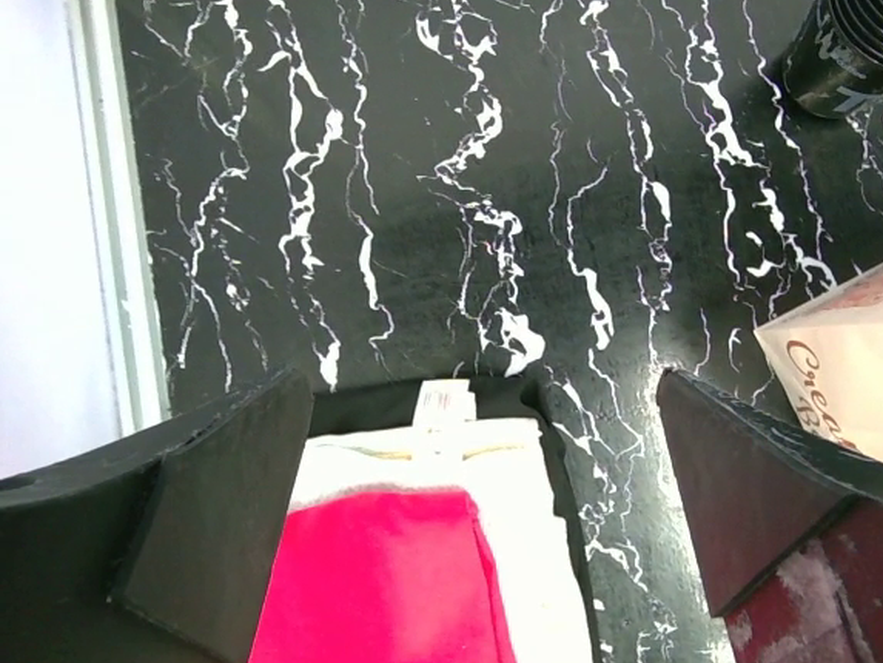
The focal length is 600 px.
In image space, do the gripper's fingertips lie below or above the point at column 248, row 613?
In the frame, the gripper's fingertips are above the point at column 248, row 613.

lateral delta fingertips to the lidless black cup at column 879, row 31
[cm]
Best guess: 18.4 centimeters to the right.

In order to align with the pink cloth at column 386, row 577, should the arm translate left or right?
The answer is left.

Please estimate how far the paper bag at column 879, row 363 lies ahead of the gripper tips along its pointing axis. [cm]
It's 7.1 centimeters.

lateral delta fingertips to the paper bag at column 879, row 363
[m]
0.171 meters to the right, roughly.

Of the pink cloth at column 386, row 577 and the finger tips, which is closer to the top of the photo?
The finger tips are nearer the top of the photo than the pink cloth at column 386, row 577.

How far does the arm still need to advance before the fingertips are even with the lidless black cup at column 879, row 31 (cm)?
Approx. 20.3 centimeters.

